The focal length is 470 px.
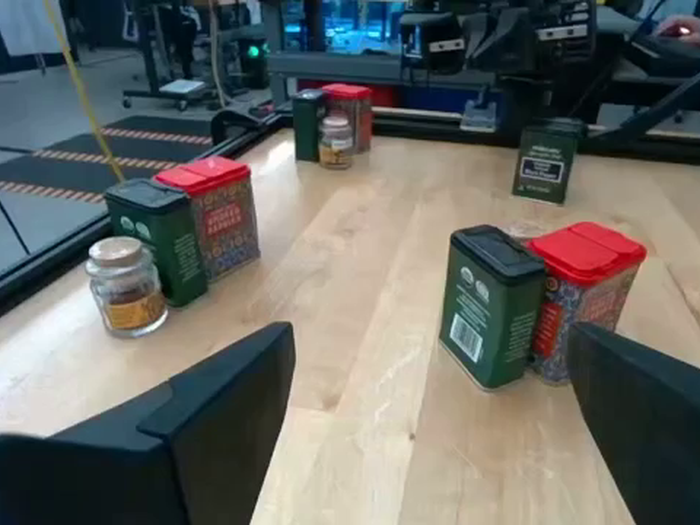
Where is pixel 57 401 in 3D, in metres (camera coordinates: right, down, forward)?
(-0.165, 0.079, 0.278)

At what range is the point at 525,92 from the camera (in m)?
0.65

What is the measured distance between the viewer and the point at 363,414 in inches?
10.37

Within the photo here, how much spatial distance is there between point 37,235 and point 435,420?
97.86 inches

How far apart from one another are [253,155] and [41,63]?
17.215 feet

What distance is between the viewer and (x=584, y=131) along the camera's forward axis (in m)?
0.67

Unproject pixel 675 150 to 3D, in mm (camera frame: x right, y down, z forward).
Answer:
(458, -157, 629)

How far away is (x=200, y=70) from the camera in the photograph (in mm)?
4664

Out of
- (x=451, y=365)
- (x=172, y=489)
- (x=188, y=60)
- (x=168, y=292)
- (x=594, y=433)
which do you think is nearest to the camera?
(x=172, y=489)

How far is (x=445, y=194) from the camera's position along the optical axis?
20.94 inches

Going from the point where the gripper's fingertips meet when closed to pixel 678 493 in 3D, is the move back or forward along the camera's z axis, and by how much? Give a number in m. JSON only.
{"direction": "back", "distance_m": 0.040}

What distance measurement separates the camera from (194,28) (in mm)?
4519

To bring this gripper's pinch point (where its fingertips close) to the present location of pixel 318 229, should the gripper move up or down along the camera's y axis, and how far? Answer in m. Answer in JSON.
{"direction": "up", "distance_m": 0.052}

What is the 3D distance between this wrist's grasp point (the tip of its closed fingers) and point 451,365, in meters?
0.20

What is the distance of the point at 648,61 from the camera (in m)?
0.86

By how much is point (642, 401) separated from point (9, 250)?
259.2cm

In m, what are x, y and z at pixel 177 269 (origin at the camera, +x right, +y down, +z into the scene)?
(-0.120, 0.005, 0.339)

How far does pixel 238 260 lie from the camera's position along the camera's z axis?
39.6 cm

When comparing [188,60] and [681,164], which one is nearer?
[681,164]

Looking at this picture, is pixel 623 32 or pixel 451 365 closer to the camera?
pixel 451 365

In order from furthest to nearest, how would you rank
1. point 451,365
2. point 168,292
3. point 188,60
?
point 188,60
point 168,292
point 451,365

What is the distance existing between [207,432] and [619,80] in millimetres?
1029

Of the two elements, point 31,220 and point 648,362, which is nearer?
point 648,362

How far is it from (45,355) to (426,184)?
0.41 m

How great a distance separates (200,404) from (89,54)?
22.229 ft

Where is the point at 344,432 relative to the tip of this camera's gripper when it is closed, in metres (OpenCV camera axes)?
(-0.021, 0.071, 0.146)

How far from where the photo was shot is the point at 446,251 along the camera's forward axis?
0.42 metres
